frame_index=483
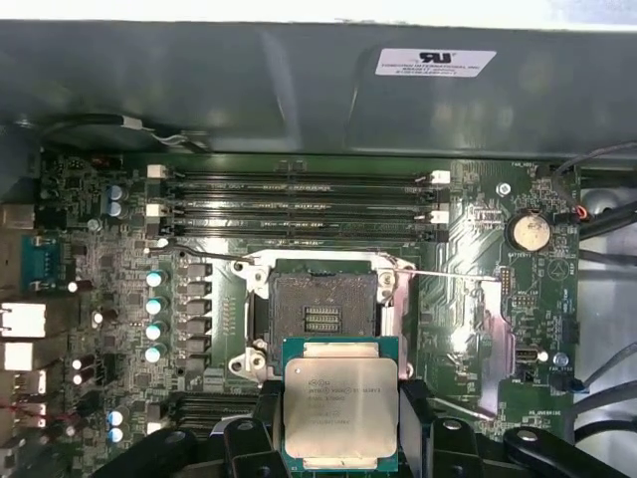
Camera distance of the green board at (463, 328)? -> 220 millimeters
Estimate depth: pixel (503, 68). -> 110 millimeters
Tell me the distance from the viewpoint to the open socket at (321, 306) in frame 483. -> 218 millimeters
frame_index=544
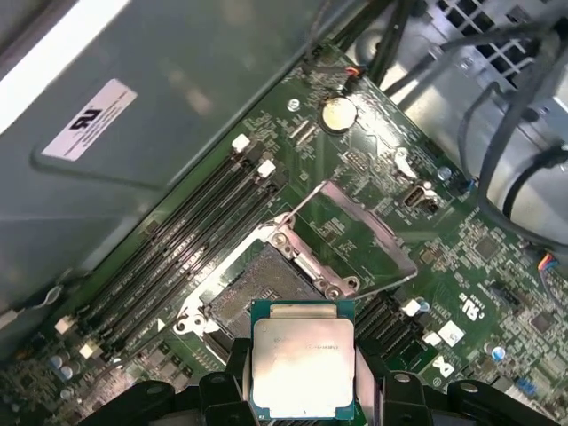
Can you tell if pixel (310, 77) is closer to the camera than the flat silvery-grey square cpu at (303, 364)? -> no
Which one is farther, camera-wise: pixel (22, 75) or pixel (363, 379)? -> pixel (363, 379)
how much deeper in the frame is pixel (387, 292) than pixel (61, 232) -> 62 millimeters
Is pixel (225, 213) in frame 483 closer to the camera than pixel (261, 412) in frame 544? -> no
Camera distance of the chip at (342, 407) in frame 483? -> 148 millimeters
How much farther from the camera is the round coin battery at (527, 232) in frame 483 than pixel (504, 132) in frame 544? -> 57 millimeters
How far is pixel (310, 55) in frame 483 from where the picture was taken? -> 104 millimeters
